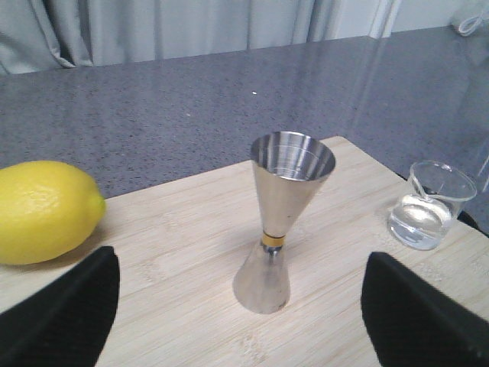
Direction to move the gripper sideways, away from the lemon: right.
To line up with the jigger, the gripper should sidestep right.
